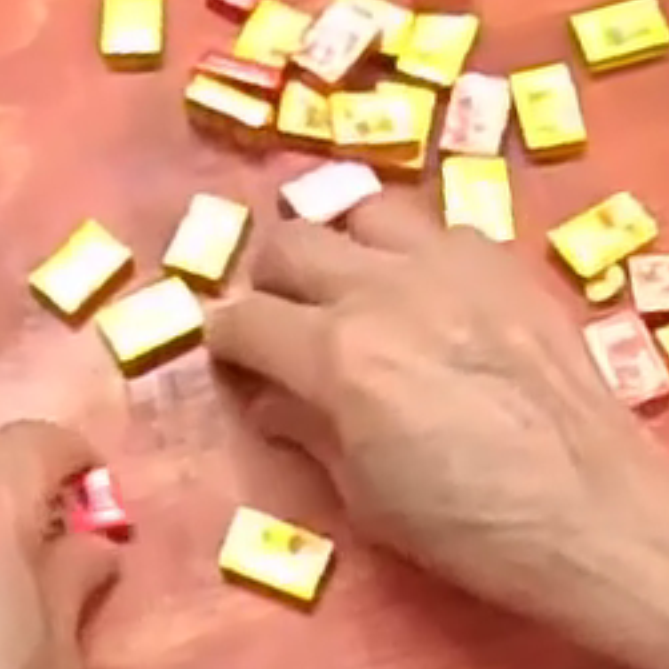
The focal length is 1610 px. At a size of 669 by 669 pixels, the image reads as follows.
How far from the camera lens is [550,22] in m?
0.48

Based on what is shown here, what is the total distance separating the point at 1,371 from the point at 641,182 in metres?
0.19

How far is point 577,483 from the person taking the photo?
357 millimetres

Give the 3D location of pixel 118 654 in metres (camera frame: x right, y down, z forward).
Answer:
(-0.055, 0.082, 0.410)

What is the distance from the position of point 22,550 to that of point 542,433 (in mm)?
119

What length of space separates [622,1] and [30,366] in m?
0.20

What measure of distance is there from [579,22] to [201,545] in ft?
0.62

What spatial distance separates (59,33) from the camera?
480 mm

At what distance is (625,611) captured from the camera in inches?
13.64

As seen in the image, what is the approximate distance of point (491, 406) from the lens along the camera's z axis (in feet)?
1.19

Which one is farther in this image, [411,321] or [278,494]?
[278,494]

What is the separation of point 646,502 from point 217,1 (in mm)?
210

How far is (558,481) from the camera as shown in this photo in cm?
35.6

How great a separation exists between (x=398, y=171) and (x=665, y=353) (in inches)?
3.53

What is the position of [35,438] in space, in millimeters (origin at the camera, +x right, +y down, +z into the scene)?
(-71, 25, 378)

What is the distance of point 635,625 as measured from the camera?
13.61 inches

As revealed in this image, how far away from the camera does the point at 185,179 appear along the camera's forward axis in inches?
18.42

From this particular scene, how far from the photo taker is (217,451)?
1.422ft

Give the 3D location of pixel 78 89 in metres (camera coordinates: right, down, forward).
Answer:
(-0.076, -0.073, 0.474)
